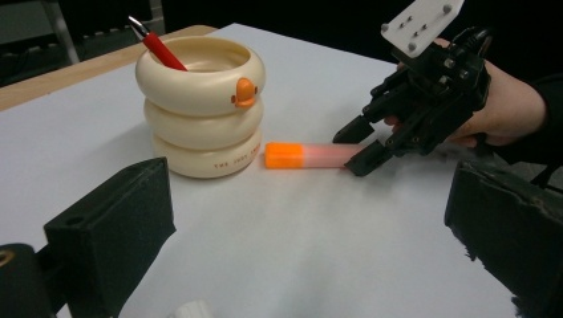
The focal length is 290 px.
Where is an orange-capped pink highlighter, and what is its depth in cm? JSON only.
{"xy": [286, 155], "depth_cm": 27.6}
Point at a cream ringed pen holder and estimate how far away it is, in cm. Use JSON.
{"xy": [203, 106], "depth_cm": 20.8}
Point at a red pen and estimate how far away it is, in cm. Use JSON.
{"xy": [148, 36], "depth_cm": 21.7}
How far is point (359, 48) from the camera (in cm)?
100.7
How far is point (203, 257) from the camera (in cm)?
20.3
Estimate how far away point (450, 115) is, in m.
0.231
